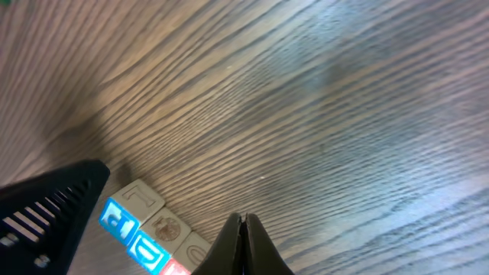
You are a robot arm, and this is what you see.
Query: Any idea how wide the blue-sided lion block at [133, 205] is? Tell me briefly.
Result: Probably around 2.9 centimeters.
Query: How much distance separates the camera from the blue-sided lion block at [133, 205]? Tell me briefly.
Result: 17.8 centimeters from the camera.
